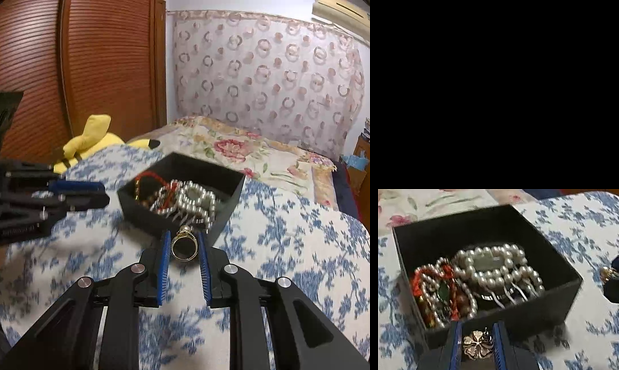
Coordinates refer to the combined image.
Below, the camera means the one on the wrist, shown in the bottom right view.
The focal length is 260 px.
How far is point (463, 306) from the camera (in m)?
0.228
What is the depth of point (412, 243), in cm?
25.4
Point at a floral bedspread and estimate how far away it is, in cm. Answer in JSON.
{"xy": [394, 196], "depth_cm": 101.7}
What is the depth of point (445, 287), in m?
0.238
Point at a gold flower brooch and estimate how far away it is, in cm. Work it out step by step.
Location: (475, 343)
Endpoints: (475, 330), (479, 359)
Size in the image = sqrt((479 - 475)**2 + (359 - 330)**2) = 29 px
Real size ~ 1.5 cm
Depth = focal length * real size / size in the image = 260 * 1.5 / 29 = 13.4 cm
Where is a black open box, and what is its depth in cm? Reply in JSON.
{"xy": [562, 292], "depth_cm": 18.9}
